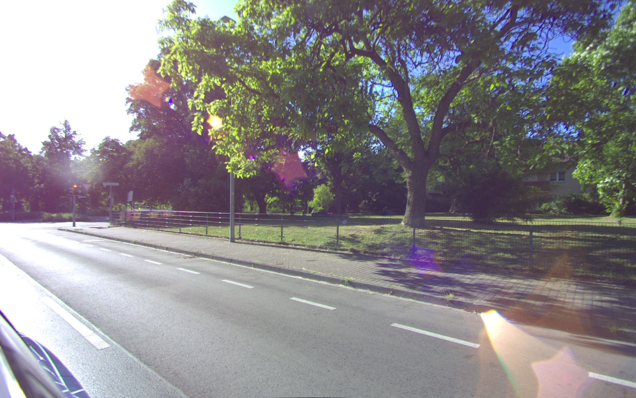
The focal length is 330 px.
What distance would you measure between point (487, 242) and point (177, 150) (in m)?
22.1

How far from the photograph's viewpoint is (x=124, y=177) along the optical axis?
84.7ft

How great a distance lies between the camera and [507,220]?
1733 cm

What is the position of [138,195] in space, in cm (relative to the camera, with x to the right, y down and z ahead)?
(-1387, -21, 2633)

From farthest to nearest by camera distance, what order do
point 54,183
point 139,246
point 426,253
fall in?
point 54,183 → point 139,246 → point 426,253

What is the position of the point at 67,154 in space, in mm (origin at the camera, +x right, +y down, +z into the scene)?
(-38701, -6674, 52037)

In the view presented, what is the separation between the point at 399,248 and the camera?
9.71 m

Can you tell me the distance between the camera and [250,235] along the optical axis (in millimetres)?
14679

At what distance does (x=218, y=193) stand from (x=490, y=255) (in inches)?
657

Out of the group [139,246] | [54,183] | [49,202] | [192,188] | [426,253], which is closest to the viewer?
[426,253]

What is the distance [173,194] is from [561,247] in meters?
23.0

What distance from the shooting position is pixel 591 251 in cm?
760

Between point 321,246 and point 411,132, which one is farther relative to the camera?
point 411,132

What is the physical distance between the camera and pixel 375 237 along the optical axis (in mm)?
11317

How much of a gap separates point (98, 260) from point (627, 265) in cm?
1292

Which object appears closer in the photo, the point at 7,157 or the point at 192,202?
the point at 192,202

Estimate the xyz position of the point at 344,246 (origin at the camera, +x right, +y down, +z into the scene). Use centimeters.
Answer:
(100, 150, 1044)

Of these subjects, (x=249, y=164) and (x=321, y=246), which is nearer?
(x=321, y=246)

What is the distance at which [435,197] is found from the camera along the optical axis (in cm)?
4760

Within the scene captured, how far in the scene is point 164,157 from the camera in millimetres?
24330

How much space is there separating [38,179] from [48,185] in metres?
1.44

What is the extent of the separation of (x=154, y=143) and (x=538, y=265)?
24.6 meters

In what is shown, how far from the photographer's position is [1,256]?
34.0 feet
